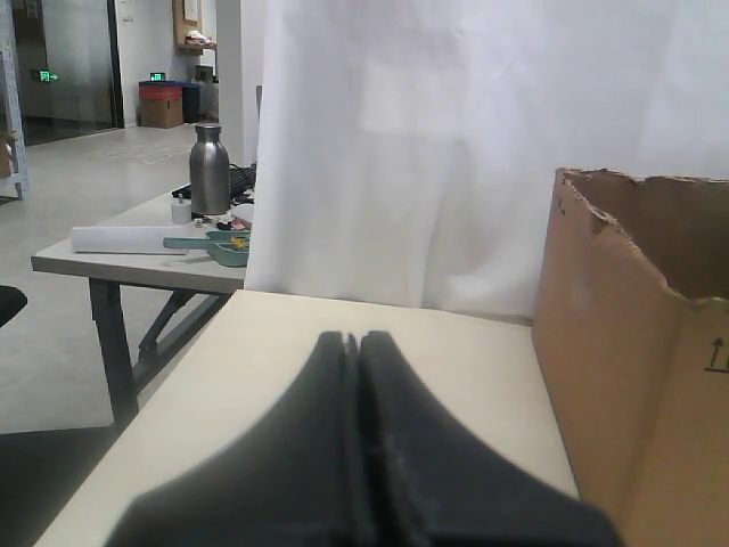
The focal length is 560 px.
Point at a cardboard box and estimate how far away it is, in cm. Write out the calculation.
Position in the image: (161, 113)
Edge pixels: (161, 100), (162, 128)
Span in the image = √((162 − 161)² + (128 − 100)²) = 28 px
Physical span ≈ 27.5 cm
Depth = focal length × physical span ÷ span in the image = 560 × 27.5 ÷ 28 = 550.0 cm
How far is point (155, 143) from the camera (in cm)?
513.3
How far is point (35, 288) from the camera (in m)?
2.42
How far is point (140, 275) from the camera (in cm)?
97.6
